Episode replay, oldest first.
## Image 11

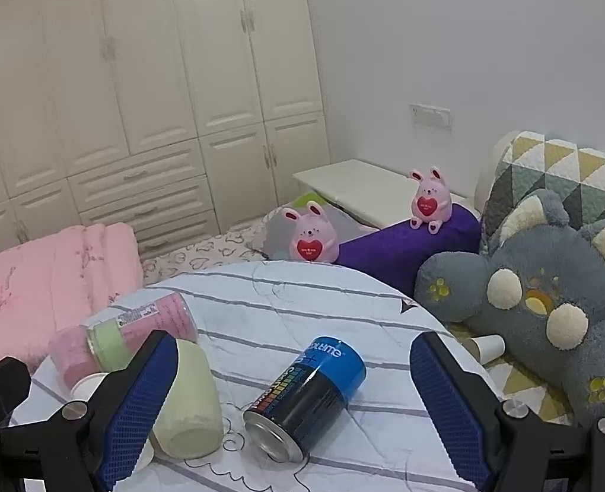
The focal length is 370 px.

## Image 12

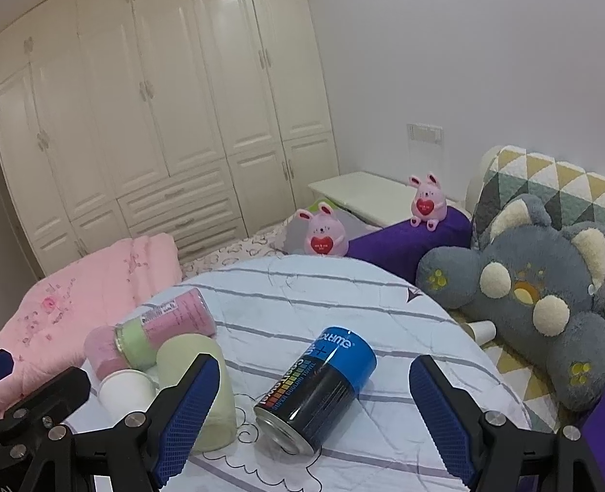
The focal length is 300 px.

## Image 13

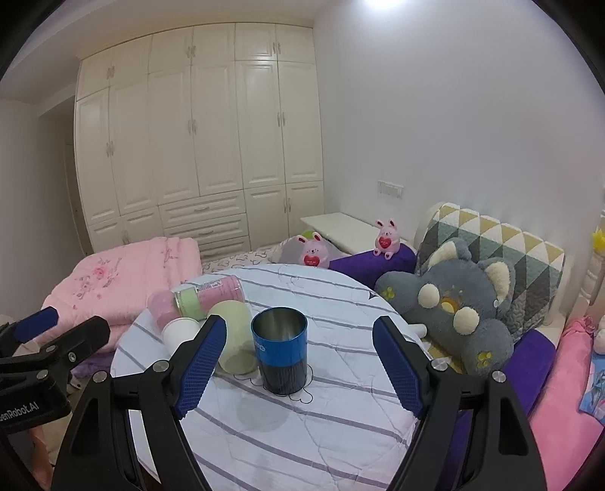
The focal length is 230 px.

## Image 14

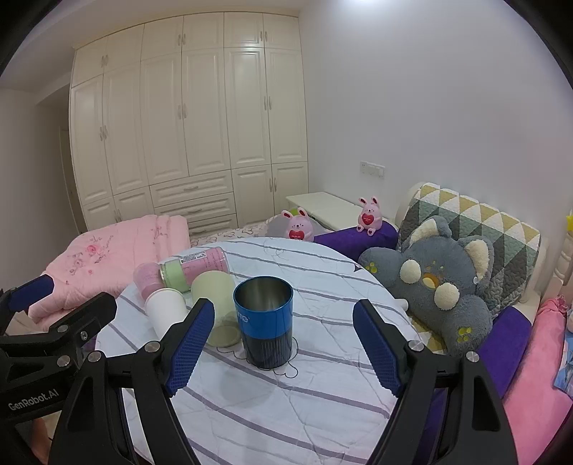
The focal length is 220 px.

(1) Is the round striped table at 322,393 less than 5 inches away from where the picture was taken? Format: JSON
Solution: {"result": false}
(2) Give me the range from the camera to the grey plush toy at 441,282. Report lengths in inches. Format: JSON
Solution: {"result_in": 23.8}
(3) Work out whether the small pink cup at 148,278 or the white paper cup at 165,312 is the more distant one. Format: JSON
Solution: {"result": "small pink cup"}
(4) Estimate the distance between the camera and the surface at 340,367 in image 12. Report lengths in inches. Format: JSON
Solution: {"result_in": 9.3}
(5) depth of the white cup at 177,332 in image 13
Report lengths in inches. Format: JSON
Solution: {"result_in": 12.2}
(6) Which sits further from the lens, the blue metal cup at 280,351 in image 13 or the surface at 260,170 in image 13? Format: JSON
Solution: {"result": "surface at 260,170 in image 13"}
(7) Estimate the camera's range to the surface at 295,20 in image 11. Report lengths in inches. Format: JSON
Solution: {"result_in": 74.3}
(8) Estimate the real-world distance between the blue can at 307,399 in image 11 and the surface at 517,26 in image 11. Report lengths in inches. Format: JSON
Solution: {"result_in": 45.5}
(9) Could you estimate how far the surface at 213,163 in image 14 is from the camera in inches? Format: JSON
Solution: {"result_in": 73.3}
